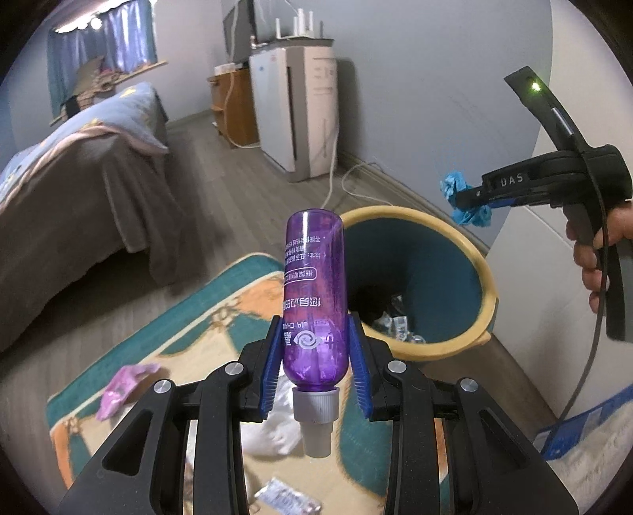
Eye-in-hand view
line length the purple plastic bottle located at (313,293) to the yellow-rimmed teal trash bin located at (485,277) (millimetres): 294
the purple plastic bottle located at (313,293) camera range (millimetres): 107
more remote of the white cloth located at (273,432) and the patterned rug located at (206,333): patterned rug
width across the purple plastic bottle located at (313,293) (millimetres): 28
the patterned rug located at (206,333) / the white appliance located at (305,114) distance (millimetres): 823
the white appliance located at (305,114) distance from lens (millimetres): 786
